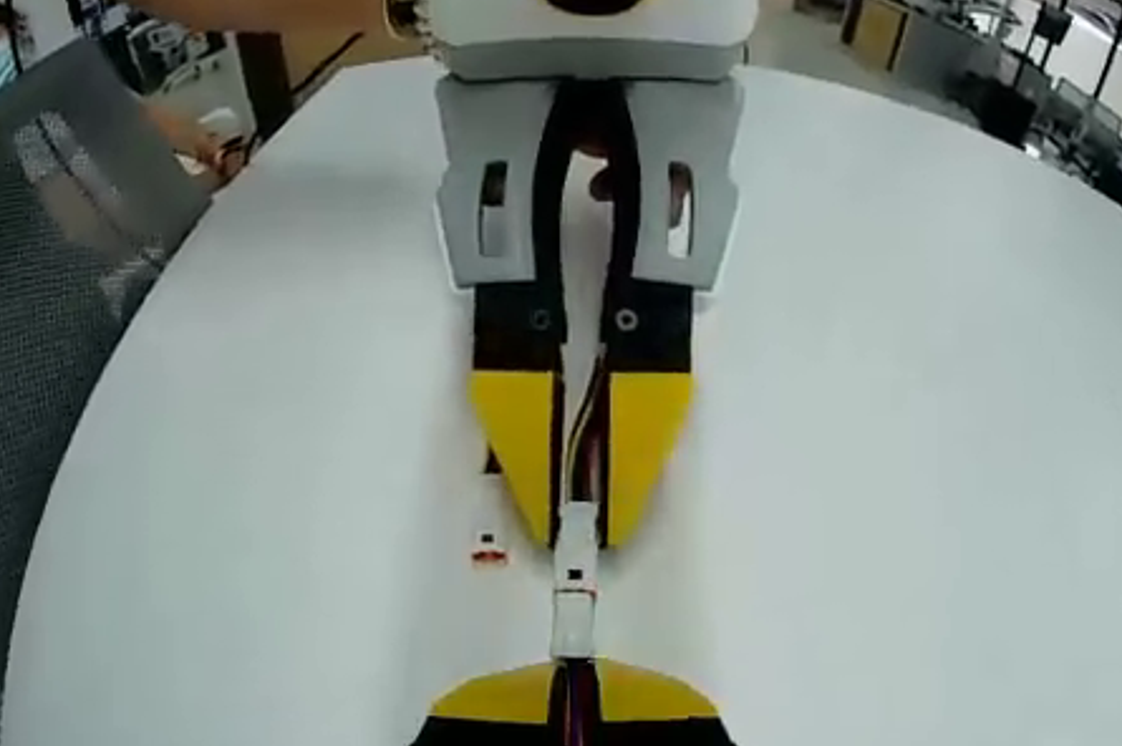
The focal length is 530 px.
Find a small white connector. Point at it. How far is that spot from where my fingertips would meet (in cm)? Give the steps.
Where the fingertips would meet: pixel (611, 647), depth ~ 12.8 cm
Small white connector: pixel (578, 522), depth ~ 14.0 cm
Forward = object depth - fingertip depth = 14.0 - 12.8 = 1.2 cm
Right of the fingertips ~ -0.8 cm
Down from the fingertips ~ -3.1 cm
Distance = sqrt(forward**2 + right**2 + down**2) = sqrt(1.2**2 + (-0.8)**2 + (-3.1)**2) = 3.4 cm
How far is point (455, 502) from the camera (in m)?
0.158
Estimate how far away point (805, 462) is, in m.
0.168
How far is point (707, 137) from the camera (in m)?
0.120
